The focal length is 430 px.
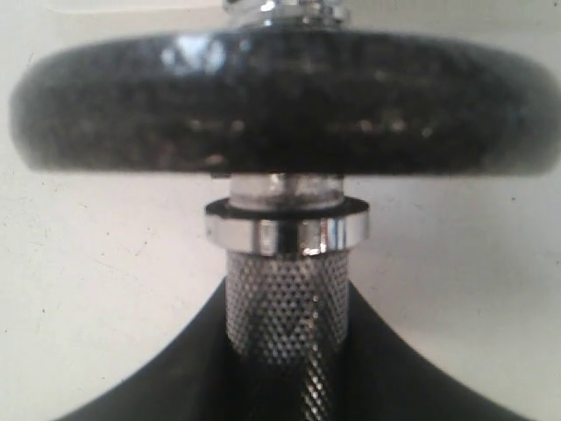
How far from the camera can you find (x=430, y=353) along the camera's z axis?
0.483 ft

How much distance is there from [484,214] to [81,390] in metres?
0.183

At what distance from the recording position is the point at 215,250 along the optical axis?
7.02 inches

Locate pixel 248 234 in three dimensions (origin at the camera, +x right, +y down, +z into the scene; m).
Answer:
(-0.005, 0.008, 0.076)

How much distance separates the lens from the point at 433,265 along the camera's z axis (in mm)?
148

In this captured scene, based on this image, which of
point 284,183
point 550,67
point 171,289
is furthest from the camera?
point 171,289

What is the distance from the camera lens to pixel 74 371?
19.7 cm

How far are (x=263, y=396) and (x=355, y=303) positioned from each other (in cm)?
2.8

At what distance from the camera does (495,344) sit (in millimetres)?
140

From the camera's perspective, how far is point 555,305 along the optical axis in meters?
0.135

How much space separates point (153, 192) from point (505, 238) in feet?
0.447

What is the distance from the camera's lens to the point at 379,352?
0.078 metres

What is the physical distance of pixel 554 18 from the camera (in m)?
0.138

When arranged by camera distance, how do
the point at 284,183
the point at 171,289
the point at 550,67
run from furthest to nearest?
1. the point at 171,289
2. the point at 550,67
3. the point at 284,183

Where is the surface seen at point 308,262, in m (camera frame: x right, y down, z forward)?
(0.005, 0.013, 0.076)

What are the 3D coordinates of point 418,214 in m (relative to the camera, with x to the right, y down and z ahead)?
(0.048, 0.008, 0.149)

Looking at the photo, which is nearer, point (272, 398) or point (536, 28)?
point (272, 398)

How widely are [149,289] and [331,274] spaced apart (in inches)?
5.07

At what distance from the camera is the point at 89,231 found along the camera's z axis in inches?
7.76

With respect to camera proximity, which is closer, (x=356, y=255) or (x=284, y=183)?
(x=284, y=183)

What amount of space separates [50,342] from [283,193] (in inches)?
7.06

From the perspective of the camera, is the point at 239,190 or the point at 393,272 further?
the point at 393,272
